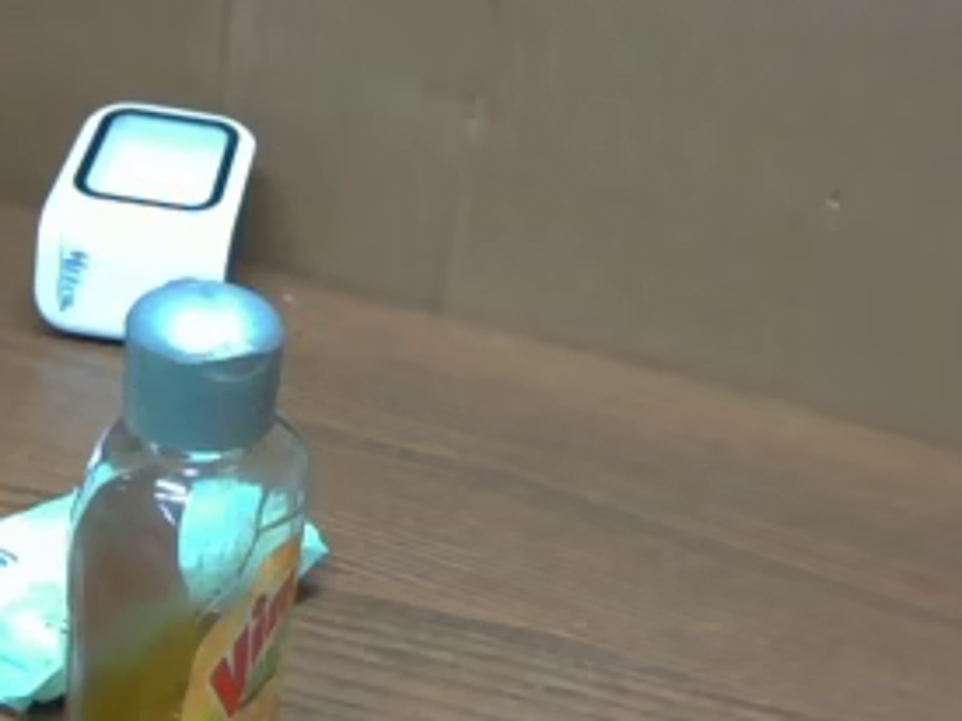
Input: Confirm or deny: the white barcode scanner is wider than 17 cm. True or false?
Output: false
Input: What's the camera depth reading for the white barcode scanner?
Output: 54.9 cm
Input: what is distance of the bottle to the camera
Output: 22.4 cm
Input: How far do you reckon the white barcode scanner at (145, 201) is from the bottle at (190, 495)?
Output: 35.4 cm
